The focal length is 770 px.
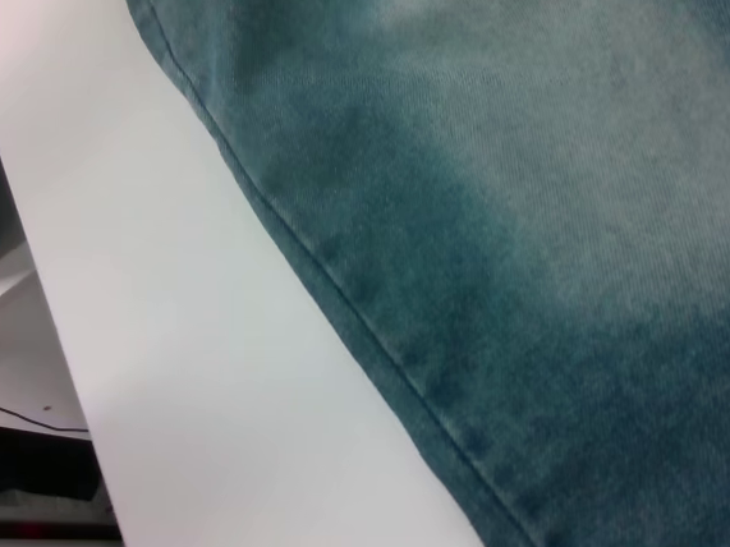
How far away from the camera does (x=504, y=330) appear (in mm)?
233

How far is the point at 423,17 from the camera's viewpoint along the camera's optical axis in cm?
28.4

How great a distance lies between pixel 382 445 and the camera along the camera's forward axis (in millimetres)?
244

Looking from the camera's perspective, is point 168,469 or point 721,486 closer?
point 721,486

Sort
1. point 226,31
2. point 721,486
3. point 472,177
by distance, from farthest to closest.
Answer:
point 226,31 → point 472,177 → point 721,486

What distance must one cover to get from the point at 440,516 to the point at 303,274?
3.78 inches

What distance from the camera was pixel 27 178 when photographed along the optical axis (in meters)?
0.371

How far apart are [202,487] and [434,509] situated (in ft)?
0.287

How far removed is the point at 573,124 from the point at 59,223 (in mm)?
230

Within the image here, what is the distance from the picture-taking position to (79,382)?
1.033ft

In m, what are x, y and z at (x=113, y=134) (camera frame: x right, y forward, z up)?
(-0.113, 0.351, 0.062)

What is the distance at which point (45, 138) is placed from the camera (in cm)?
37.4

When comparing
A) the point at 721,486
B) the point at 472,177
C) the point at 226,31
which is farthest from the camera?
the point at 226,31

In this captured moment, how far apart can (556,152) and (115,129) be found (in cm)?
20.5

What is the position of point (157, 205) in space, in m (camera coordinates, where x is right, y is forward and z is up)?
(-0.086, 0.324, 0.028)

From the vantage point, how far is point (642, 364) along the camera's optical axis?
21.2 centimetres

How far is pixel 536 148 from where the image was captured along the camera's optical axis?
0.807ft

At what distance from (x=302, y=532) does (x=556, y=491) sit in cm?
8.4

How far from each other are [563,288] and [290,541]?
11.8cm

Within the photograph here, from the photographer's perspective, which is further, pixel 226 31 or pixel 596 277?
pixel 226 31

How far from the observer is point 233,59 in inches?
12.45

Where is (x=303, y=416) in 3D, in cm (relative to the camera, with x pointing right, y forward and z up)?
(-2.1, 26.1, -4.8)

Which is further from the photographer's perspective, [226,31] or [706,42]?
[226,31]
